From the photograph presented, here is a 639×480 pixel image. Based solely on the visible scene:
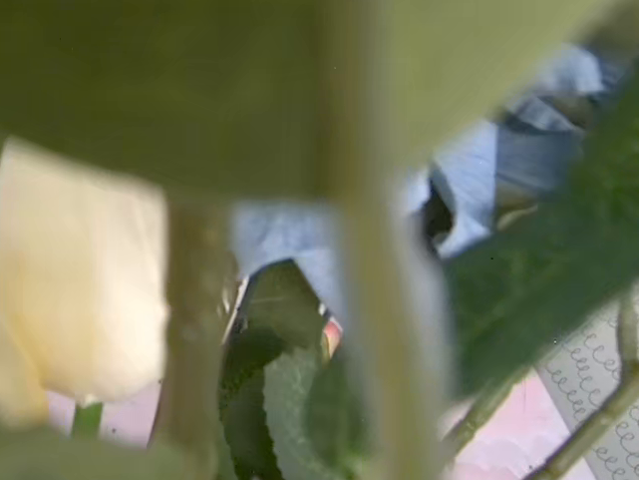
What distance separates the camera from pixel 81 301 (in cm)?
8.6

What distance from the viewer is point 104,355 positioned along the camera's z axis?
89mm

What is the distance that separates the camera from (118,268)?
0.087 m

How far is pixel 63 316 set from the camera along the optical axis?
8.7 cm
